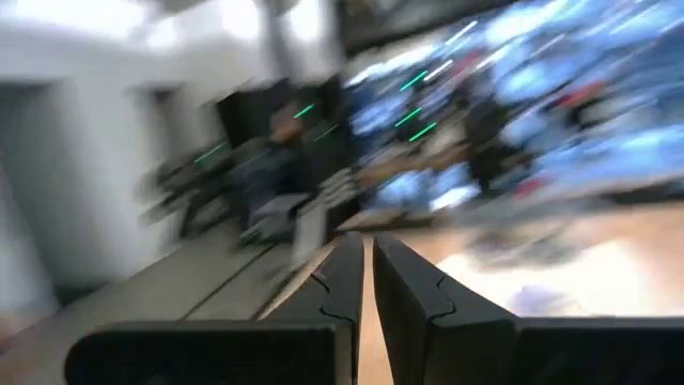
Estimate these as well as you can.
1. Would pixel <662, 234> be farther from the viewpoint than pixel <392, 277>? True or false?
True
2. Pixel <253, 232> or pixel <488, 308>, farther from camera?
Pixel <253, 232>
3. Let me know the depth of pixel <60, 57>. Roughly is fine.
About 3174 mm
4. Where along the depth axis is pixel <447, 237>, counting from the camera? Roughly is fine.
About 685 mm
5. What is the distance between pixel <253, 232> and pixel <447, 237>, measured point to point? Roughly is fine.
About 524 mm
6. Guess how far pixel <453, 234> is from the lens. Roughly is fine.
About 695 mm
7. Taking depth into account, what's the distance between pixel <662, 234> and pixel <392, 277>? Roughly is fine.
About 639 mm
